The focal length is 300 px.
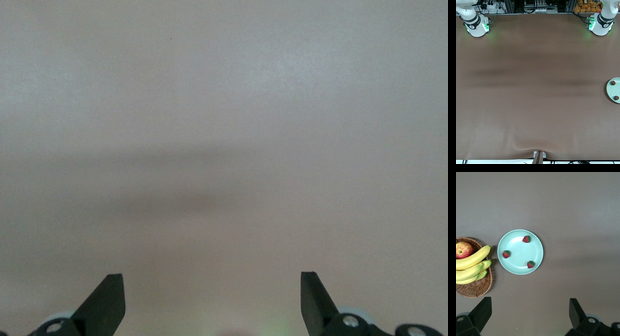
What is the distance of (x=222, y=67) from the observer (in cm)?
57.8

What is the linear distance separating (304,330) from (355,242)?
0.243 meters

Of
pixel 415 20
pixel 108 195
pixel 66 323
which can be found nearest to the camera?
pixel 66 323

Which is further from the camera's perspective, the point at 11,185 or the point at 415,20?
the point at 11,185

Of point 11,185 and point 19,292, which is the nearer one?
point 11,185

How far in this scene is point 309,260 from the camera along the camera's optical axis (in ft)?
2.135

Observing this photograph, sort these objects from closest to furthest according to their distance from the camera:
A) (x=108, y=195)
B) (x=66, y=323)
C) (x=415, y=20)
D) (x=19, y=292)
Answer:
(x=66, y=323), (x=415, y=20), (x=108, y=195), (x=19, y=292)

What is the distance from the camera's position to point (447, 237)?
0.615 metres

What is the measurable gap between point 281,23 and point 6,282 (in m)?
0.832

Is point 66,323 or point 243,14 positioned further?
point 243,14

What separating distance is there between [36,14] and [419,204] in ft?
2.792

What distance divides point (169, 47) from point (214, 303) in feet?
1.835

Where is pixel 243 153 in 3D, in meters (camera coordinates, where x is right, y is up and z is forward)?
(0.040, 0.030, 0.612)

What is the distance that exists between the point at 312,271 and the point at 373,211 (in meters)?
0.184

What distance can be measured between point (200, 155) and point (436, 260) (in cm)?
55.6

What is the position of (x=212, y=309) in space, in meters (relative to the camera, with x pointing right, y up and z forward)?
(-0.027, -0.327, 0.693)

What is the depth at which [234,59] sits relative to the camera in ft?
1.883

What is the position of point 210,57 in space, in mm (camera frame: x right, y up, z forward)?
(-25, 213, 576)

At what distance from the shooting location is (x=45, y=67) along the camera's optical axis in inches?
23.67

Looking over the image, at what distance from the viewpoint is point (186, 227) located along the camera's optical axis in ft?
2.146

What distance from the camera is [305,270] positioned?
0.656 metres

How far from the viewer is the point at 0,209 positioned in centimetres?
67.2

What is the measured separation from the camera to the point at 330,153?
599 mm
